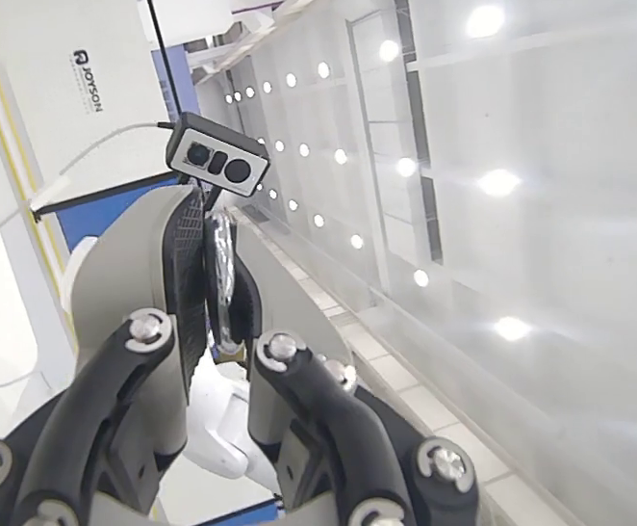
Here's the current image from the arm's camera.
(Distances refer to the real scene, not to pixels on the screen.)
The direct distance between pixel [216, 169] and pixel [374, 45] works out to 602 cm.
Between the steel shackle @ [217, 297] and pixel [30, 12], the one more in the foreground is the steel shackle @ [217, 297].
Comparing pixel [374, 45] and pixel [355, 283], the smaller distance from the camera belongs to pixel [374, 45].
